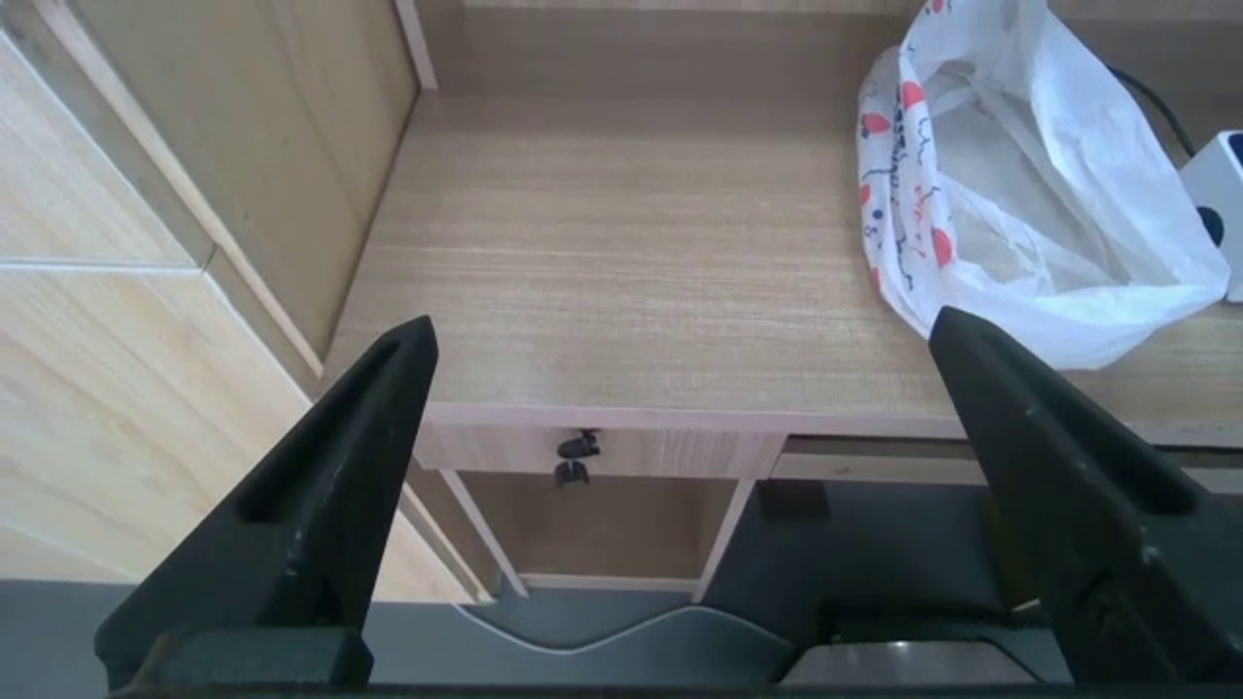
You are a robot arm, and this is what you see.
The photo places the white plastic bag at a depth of 51 centimetres.
